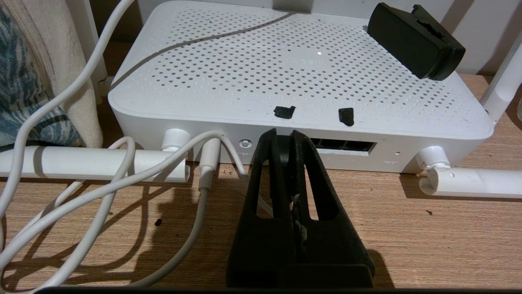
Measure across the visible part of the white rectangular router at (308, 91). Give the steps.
True size ≈ 19.7 cm
Edge pixels: (118, 71), (484, 110)
Size in pixels = √((484 - 118)² + (110 - 71)²) = 368 px
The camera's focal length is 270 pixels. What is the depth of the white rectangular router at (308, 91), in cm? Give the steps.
Distance = focal length · true size / size in pixels = 270 · 19.7 / 368 = 14.5 cm
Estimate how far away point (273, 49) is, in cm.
16.0
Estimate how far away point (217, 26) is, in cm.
17.2
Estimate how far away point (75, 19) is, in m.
0.116
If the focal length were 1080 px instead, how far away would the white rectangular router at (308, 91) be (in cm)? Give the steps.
Distance = focal length · true size / size in pixels = 1080 · 19.7 / 368 = 57.8 cm
